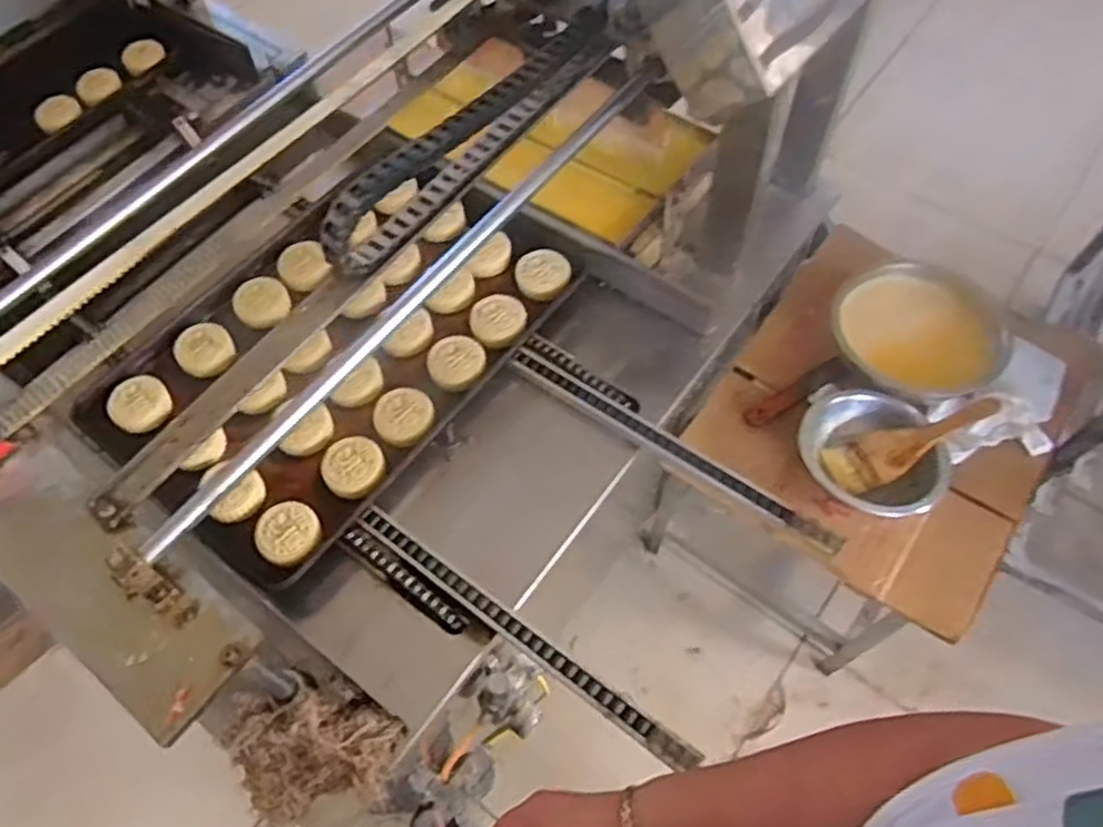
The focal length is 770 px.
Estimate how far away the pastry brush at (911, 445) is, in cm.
100.8
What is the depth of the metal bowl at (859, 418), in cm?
101.7
